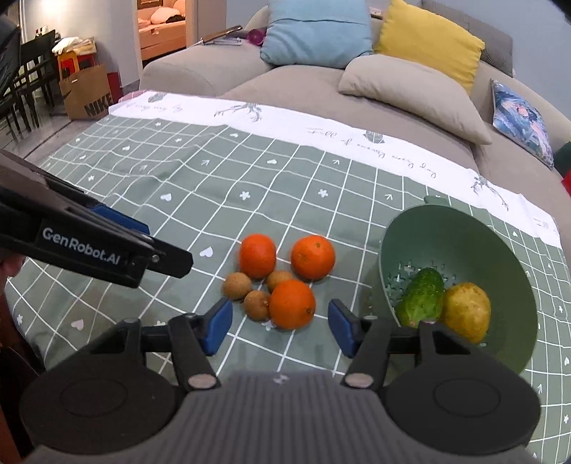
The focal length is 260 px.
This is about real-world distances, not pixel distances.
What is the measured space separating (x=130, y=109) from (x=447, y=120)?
32.40 inches

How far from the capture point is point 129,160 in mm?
397

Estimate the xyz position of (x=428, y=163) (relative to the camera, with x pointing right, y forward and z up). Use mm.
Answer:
(296, 467, 156)

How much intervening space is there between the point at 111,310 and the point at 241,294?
0.140 metres

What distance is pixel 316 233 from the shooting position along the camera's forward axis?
318 mm

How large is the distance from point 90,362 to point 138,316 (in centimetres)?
20.3

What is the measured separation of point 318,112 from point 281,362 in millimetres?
537

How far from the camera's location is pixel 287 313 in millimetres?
218

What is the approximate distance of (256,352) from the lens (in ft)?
0.732

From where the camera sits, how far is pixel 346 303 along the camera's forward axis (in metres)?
0.259

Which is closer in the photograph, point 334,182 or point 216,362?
point 216,362

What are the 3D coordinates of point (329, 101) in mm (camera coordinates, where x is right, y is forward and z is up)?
(120, 603, 350)

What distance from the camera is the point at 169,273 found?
153 mm

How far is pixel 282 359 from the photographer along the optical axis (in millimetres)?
220

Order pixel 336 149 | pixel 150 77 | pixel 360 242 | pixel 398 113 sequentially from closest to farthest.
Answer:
pixel 360 242
pixel 336 149
pixel 398 113
pixel 150 77

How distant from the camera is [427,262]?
0.289 meters

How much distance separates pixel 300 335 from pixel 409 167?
0.374m

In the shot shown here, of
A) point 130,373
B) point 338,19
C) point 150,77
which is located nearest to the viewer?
point 130,373

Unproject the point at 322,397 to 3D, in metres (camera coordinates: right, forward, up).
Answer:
(0.009, 0.049, -0.033)

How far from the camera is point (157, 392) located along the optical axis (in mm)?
49

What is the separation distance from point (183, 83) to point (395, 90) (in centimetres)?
58.4

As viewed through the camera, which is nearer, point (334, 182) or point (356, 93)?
point (334, 182)

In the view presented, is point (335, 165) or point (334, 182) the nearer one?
point (334, 182)
